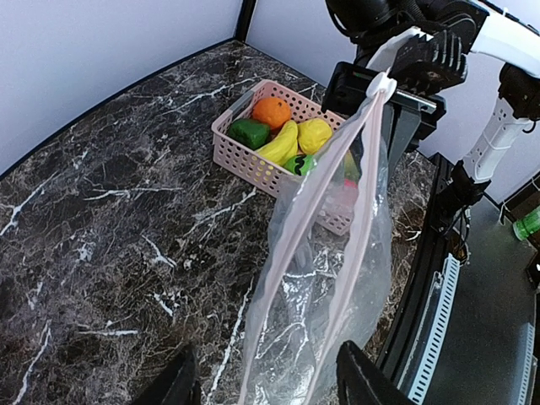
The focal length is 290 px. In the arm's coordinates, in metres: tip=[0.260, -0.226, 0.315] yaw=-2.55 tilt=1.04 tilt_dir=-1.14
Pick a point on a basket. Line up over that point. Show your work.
Basket: at (233, 156)
Going straight down, the gripper lands at: (209, 370)
Offset right in the image ≈ 0.012 m
Offset up in the image ≈ 0.327 m
Image right, in the arm's axes = (cos(yaw), sin(yaw)) = (cos(-2.55), sin(-2.55)) = (-0.830, -0.558)
Image up, in the arm's axes = (-sin(yaw), cos(yaw)) = (0.558, -0.830)
Move = offset right × image right + offset up × image up = 0.012 × (-0.830, -0.558) + 0.327 × (0.558, -0.830) = (0.173, -0.278) m
Goal = tip + move = (0.260, -0.226) + (0.173, -0.278) = (0.433, -0.504) m
Distance to move = √(0.173² + (-0.278)²) = 0.327 m
Lined up before moving (within 0.02 m)? 0.327 ≥ 0.02, so no
